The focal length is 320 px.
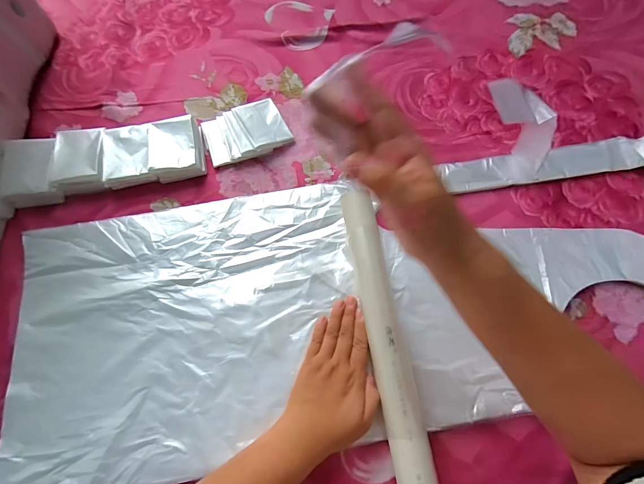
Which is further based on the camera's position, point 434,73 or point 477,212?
point 434,73

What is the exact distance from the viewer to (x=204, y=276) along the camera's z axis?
1.306 ft

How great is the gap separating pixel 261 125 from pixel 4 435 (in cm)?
46.9

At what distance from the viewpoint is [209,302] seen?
38.5 cm

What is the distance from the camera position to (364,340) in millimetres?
356

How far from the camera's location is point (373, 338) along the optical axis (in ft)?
1.139

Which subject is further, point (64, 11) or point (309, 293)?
point (64, 11)

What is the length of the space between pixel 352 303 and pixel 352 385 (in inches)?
3.57

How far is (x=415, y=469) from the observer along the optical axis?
29.7cm

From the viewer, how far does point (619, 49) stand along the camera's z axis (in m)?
0.502

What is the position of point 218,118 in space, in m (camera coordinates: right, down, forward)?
(-0.154, -0.184, 0.474)

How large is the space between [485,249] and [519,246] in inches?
9.26

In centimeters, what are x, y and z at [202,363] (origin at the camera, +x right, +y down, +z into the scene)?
(-13.6, 13.8, 36.3)

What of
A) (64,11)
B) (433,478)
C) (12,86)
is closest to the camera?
(433,478)

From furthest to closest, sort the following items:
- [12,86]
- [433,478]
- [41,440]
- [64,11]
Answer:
[64,11] → [12,86] → [41,440] → [433,478]

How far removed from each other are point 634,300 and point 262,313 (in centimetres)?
44.4

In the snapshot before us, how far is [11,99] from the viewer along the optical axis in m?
0.450

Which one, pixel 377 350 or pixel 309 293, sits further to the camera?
pixel 309 293

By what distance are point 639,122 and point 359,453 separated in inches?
23.02

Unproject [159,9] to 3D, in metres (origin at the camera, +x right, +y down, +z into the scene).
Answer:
(-0.288, -0.410, 0.563)

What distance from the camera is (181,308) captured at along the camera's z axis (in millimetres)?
385

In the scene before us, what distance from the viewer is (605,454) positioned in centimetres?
21.8

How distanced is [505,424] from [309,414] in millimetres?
216
